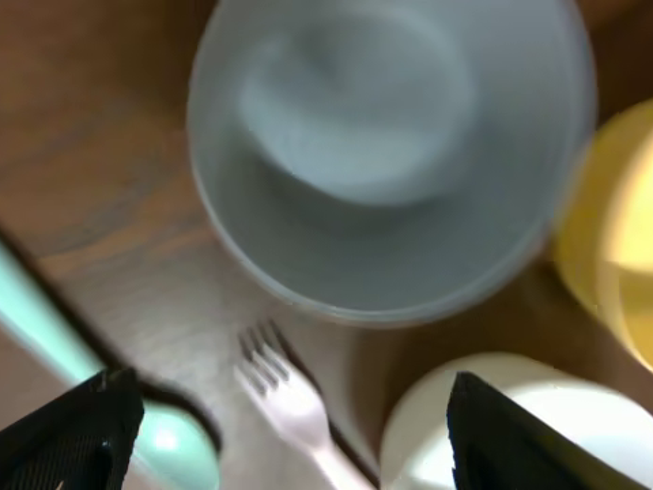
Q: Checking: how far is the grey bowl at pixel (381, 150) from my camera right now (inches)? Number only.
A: 7.0
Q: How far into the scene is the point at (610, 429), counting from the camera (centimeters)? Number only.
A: 17.6
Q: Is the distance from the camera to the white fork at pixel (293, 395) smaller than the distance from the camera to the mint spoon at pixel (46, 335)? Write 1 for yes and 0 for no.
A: 0
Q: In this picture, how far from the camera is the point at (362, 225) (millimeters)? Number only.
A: 183
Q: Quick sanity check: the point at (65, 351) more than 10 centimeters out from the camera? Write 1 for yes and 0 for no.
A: 1
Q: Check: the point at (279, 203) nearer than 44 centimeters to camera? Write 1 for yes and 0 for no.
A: 1
